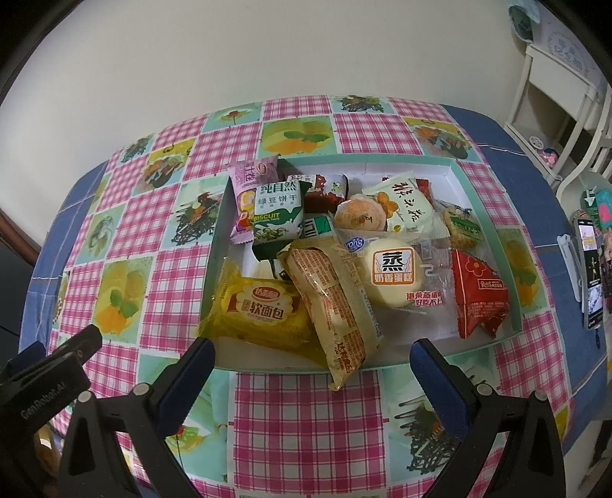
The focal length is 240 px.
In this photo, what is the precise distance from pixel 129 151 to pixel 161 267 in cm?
38.5

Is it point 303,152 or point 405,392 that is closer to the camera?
point 405,392

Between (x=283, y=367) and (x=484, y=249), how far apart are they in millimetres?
233

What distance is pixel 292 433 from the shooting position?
156 mm

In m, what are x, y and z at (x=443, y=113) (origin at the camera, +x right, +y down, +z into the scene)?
(0.276, -0.324, 0.351)

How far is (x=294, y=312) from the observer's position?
16.8 centimetres

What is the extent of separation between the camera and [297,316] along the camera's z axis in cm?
16.7

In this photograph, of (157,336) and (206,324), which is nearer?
(206,324)

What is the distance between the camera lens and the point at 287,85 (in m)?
0.359

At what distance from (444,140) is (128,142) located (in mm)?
694

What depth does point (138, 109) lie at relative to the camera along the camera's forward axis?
1.089 ft

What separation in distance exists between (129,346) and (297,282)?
0.218 meters

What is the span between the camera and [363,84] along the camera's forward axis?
1.175ft

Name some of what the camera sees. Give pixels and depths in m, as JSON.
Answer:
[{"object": "tray", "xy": [496, 254], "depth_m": 0.191}, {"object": "tan pack", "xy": [337, 302], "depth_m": 0.140}, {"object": "yellow bread pack", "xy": [260, 310], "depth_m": 0.165}, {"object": "round cake", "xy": [396, 274], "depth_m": 0.153}]

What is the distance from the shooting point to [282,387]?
17.8 centimetres

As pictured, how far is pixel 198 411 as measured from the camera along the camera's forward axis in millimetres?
166

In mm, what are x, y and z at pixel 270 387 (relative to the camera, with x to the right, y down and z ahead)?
(-33, 99, 179)
